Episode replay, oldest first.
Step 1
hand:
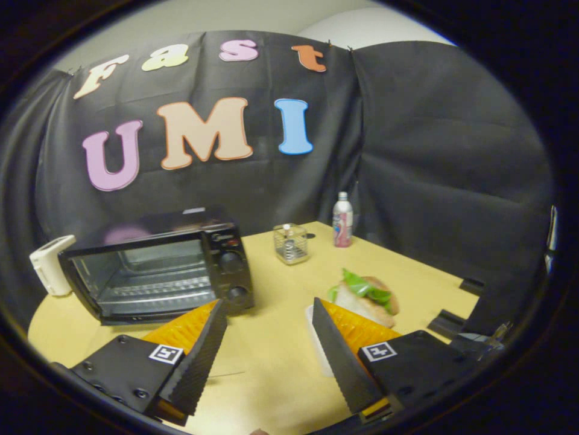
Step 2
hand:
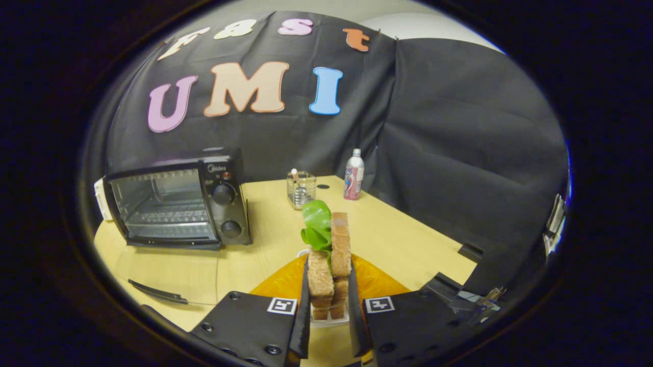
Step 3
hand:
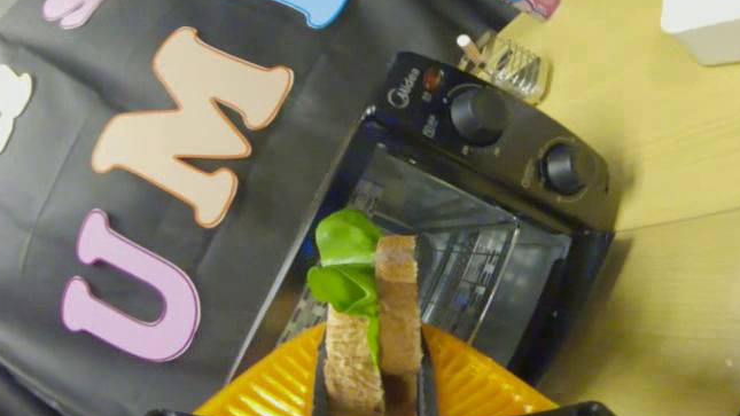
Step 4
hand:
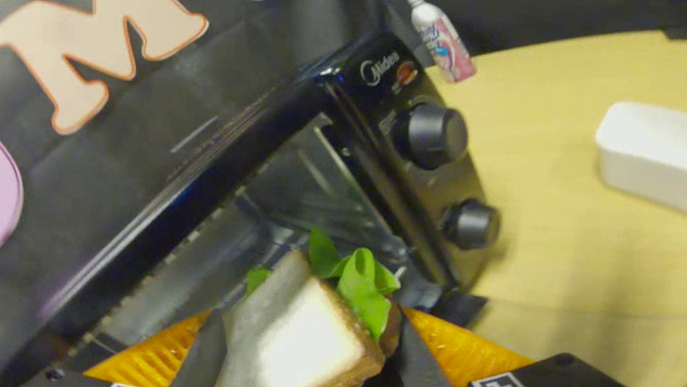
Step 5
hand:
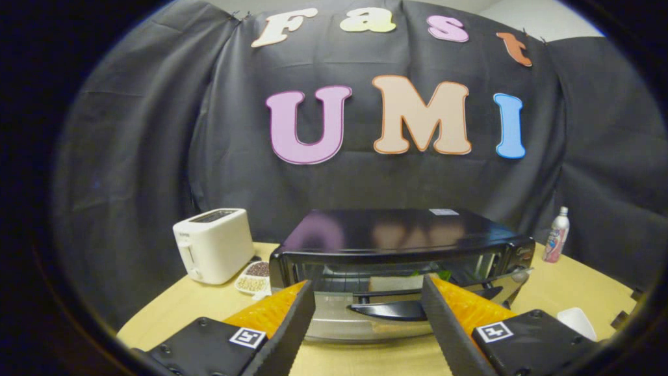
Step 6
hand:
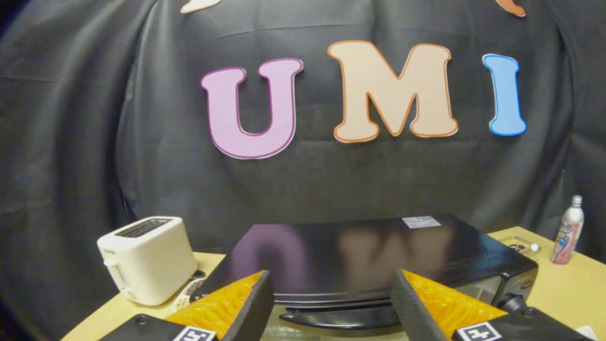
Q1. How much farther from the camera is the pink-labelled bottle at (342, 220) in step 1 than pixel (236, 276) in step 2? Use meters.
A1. 0.411 metres

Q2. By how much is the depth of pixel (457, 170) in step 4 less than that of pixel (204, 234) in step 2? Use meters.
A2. 0.068 metres

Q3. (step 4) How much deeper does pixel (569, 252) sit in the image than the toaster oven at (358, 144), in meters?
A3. ~0.052 metres

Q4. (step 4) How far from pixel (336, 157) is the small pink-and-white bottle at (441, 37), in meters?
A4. ~0.477 metres

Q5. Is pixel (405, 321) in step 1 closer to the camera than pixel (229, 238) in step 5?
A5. yes

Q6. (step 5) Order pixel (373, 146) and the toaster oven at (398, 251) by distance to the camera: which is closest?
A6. the toaster oven at (398, 251)

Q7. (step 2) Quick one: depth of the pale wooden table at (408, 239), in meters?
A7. ~0.361 metres

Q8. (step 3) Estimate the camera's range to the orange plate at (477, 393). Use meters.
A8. ~0.089 metres

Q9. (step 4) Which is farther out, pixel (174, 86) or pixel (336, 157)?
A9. pixel (174, 86)

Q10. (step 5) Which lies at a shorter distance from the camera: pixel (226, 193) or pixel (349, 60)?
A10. pixel (349, 60)

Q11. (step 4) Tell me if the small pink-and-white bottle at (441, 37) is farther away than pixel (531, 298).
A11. yes

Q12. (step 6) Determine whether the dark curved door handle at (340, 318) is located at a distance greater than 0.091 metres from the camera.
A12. yes

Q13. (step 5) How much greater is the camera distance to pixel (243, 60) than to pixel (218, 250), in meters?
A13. ~0.296 metres

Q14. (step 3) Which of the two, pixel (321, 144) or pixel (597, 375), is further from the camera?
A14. pixel (321, 144)

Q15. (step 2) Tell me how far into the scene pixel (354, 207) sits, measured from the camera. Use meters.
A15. ~0.534 metres

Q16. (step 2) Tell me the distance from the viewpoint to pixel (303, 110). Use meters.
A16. ~0.706 metres

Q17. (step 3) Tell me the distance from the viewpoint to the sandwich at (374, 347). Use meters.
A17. ~0.108 metres

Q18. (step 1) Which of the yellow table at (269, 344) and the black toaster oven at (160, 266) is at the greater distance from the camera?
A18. the black toaster oven

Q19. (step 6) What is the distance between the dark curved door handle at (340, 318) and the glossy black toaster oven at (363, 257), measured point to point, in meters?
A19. ~0.099 metres

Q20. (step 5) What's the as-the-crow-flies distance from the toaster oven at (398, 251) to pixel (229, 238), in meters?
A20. ~0.405 metres

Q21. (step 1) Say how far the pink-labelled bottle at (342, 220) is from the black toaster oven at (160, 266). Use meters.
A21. ~0.550 metres

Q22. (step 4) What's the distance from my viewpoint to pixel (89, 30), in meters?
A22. ~0.387 metres

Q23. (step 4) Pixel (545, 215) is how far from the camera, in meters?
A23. ~0.235 metres

